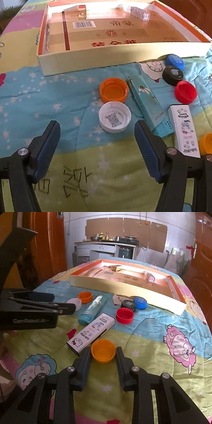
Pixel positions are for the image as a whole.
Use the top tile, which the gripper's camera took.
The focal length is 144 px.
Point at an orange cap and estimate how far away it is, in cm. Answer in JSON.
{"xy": [113, 89], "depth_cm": 15.5}
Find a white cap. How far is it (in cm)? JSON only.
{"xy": [115, 116], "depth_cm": 13.3}
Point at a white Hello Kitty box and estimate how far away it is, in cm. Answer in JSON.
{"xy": [185, 131], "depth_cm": 11.9}
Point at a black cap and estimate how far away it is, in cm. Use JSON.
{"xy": [172, 74], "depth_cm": 16.9}
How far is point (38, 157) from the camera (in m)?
0.069
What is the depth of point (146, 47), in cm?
17.9
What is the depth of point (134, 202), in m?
0.087
